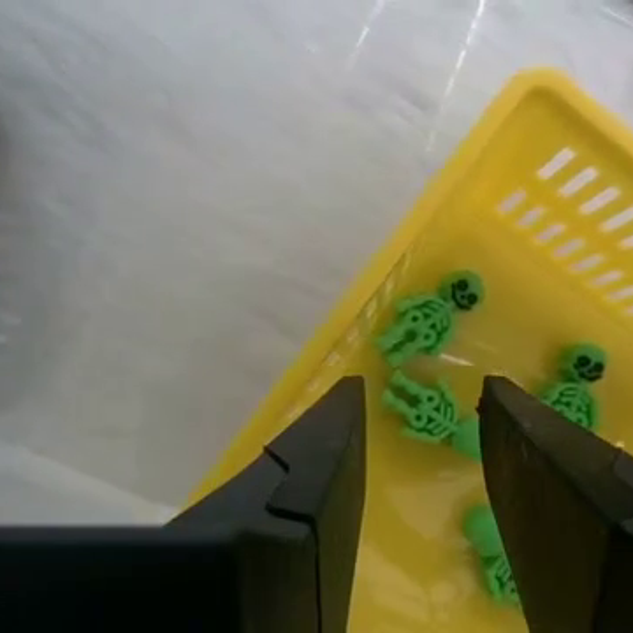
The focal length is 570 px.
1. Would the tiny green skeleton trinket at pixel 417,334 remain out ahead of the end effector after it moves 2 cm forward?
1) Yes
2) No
1)
